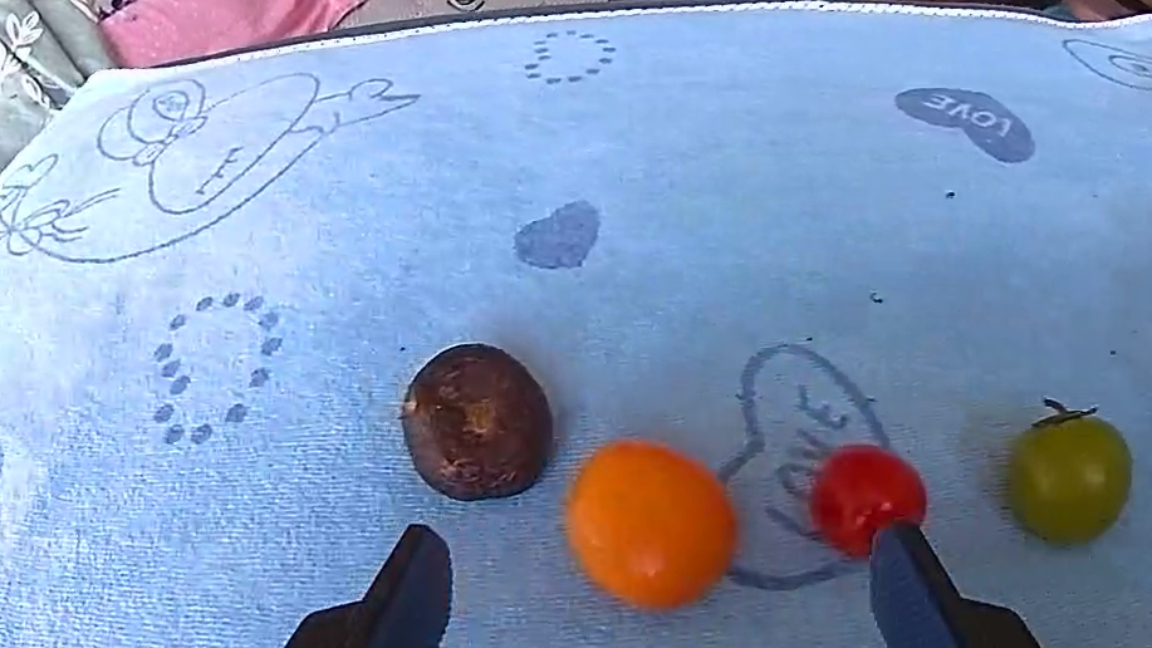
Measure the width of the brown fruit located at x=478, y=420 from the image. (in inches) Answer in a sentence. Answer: The width across the brown fruit located at x=478, y=420 works out to 1.6 inches.
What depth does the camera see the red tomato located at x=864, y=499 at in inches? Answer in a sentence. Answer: Relative to the camera, the red tomato located at x=864, y=499 sits at a depth of 7.0 inches.
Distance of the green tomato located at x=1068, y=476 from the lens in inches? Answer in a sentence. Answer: The distance between the lens and the green tomato located at x=1068, y=476 is 6.9 inches.
